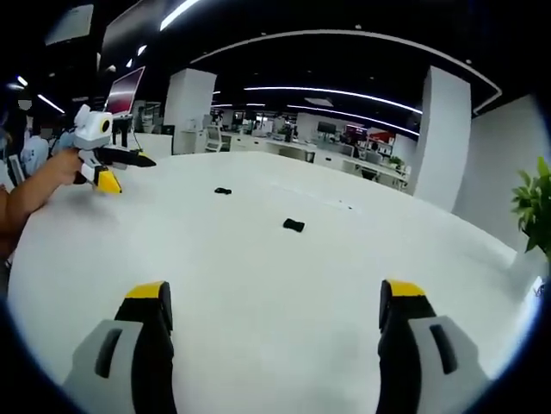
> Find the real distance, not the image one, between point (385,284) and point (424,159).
roughly 247.6 cm
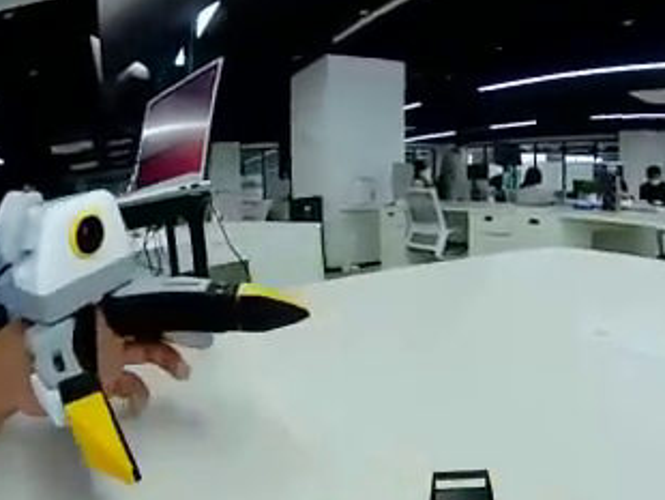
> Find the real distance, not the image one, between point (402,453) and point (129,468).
roughly 14.7 cm
